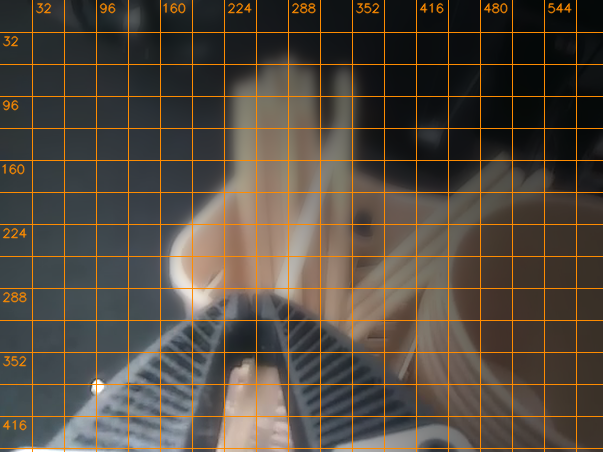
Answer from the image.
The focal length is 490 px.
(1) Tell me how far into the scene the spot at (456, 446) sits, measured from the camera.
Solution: 7.6 centimetres
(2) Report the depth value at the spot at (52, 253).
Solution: 31.0 centimetres
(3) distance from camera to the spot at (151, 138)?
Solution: 38.6 centimetres
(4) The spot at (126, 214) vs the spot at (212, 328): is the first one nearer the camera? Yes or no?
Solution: no
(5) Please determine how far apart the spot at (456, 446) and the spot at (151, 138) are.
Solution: 35.6 centimetres
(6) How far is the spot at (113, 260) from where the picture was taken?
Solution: 31.3 centimetres
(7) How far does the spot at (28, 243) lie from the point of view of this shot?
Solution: 31.2 centimetres
